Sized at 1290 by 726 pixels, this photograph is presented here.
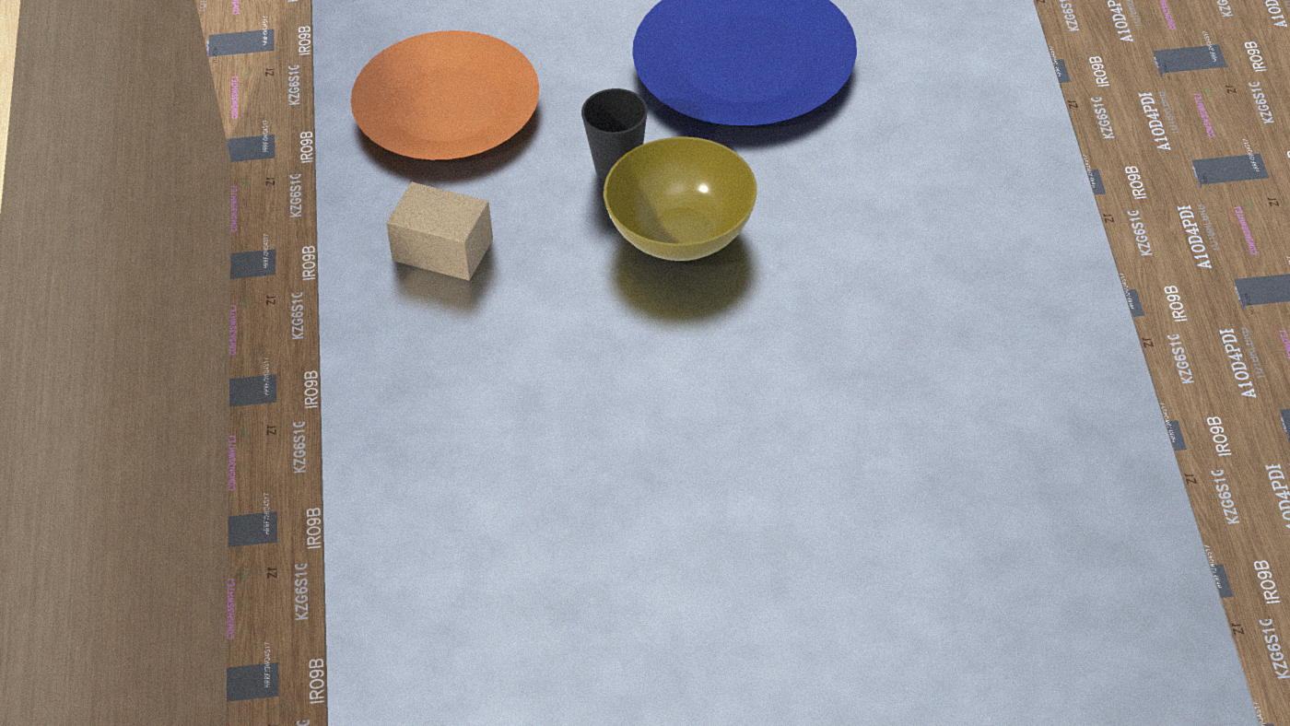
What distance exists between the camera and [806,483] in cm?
249.0

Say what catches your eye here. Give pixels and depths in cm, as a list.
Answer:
- cup [614, 126]: 278.2 cm
- bowl [680, 197]: 274.8 cm

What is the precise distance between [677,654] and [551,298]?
0.48m

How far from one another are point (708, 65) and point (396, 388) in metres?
0.58

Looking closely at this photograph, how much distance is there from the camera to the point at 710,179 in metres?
2.74

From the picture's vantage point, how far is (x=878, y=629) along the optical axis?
2372 millimetres

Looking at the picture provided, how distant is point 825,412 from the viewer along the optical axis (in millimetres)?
2550

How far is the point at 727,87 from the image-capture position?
9.406ft

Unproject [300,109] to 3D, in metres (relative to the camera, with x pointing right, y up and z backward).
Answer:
(-0.539, 0.398, -3.927)

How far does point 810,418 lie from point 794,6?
0.62 m

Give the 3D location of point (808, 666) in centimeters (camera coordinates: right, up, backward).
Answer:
(15.3, -28.4, -234.7)

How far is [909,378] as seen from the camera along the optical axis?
257.6 cm

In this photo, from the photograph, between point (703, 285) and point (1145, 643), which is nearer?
point (1145, 643)

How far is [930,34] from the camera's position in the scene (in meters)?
2.92

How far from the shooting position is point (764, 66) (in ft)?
9.47

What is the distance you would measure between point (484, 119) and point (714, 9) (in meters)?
0.32

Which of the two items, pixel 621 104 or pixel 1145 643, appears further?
pixel 621 104

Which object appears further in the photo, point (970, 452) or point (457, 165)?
point (457, 165)
